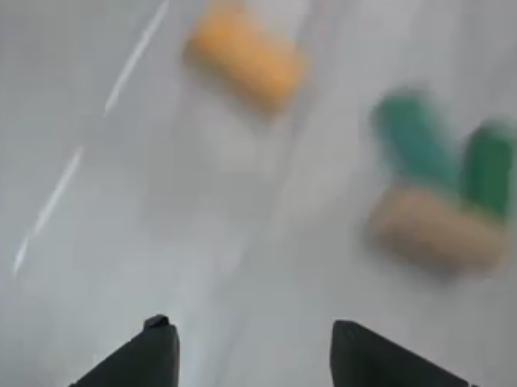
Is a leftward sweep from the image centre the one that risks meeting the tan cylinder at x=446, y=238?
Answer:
no
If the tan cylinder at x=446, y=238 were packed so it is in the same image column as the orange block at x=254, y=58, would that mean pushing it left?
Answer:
yes
